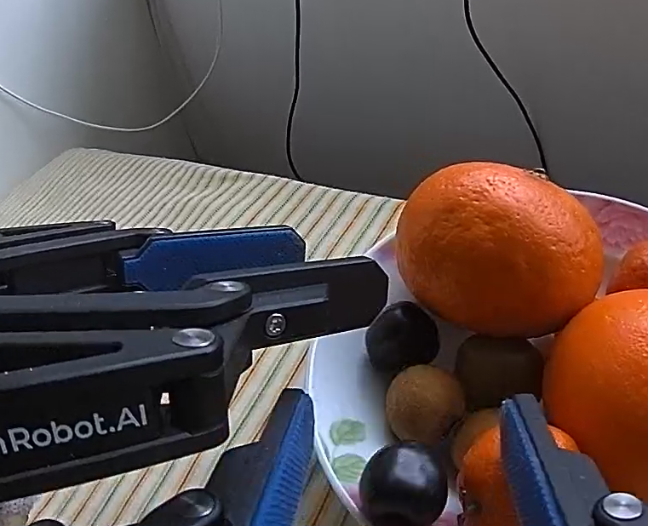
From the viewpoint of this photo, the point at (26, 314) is 8.6 cm away.
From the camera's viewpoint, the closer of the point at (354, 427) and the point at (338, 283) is the point at (338, 283).
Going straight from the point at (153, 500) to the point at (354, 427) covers 9.0 cm.
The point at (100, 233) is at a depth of 15.1 cm.
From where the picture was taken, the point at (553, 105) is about 37.2 cm away.
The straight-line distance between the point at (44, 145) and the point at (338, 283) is 43.8 cm.
